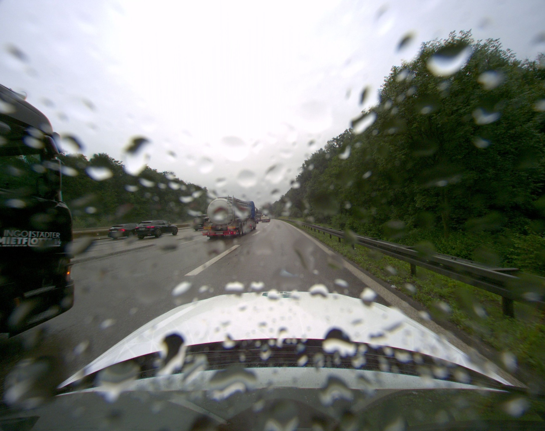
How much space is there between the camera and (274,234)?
17.6 metres

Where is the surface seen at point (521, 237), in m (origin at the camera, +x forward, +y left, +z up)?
(8.35, -10.05, -0.94)

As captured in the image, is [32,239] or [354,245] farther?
[354,245]

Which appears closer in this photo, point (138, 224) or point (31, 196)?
point (31, 196)

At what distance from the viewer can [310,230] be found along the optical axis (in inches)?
758

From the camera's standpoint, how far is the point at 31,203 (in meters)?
2.49

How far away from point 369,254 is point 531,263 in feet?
16.5

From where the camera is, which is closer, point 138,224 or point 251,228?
point 138,224

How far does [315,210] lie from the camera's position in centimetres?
4388

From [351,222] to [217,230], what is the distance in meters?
15.0

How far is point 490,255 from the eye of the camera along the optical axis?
27.0ft

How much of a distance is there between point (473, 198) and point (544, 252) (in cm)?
939

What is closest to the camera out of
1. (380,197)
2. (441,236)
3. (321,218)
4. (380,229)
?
(441,236)

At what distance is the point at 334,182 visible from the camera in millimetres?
33445

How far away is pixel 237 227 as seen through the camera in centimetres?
1470

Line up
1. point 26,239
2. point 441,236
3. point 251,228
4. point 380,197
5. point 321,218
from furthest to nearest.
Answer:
point 321,218, point 251,228, point 380,197, point 441,236, point 26,239

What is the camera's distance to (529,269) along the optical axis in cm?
663

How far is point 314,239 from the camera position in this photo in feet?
41.6

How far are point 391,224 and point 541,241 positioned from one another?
732 cm

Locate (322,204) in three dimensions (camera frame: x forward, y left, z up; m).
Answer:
(35.29, -8.03, 1.75)

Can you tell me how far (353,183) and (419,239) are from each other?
25.7ft

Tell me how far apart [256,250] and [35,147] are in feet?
24.9

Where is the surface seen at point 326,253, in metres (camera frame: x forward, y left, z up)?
(8.09, -2.00, -1.54)
